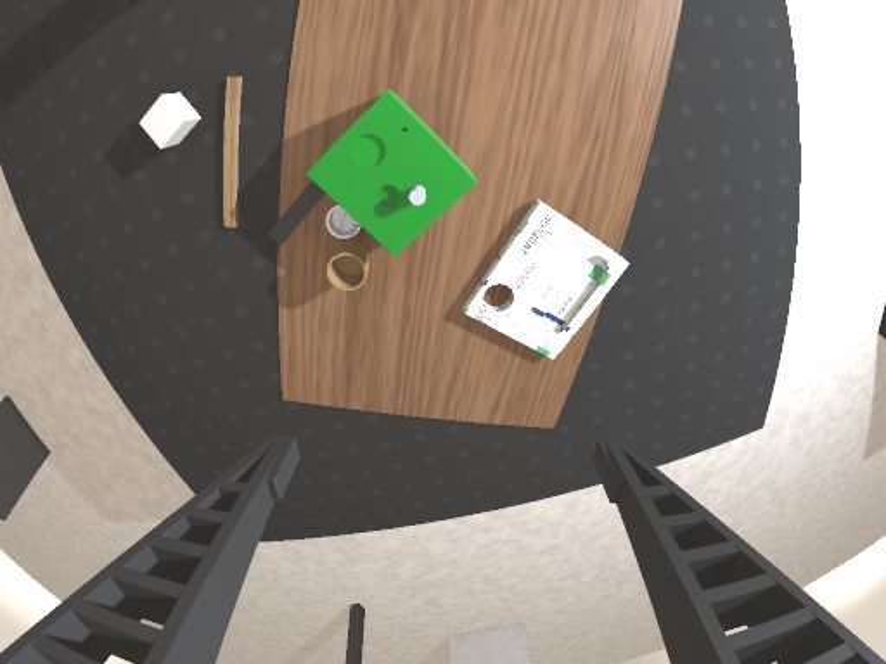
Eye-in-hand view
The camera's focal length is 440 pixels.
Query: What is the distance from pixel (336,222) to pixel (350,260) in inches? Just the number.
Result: 1.6
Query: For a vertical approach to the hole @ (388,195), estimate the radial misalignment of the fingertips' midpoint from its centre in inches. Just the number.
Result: 1.4
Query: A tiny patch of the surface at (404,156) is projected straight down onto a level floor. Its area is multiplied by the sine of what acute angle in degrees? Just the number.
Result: 90
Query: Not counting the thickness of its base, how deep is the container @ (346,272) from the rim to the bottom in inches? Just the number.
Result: 1.2
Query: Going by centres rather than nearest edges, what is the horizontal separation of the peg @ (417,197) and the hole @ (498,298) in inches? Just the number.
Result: 5.5
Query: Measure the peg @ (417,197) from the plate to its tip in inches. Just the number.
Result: 0.6
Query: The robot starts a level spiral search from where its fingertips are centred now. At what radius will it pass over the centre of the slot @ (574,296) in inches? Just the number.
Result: 7.2
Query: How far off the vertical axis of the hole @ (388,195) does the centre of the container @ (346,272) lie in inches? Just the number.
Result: 3.4
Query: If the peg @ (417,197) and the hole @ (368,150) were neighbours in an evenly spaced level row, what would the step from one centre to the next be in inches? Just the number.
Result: 2.1
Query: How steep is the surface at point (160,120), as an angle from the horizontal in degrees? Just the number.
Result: 0
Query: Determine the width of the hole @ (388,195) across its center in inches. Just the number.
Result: 0.7
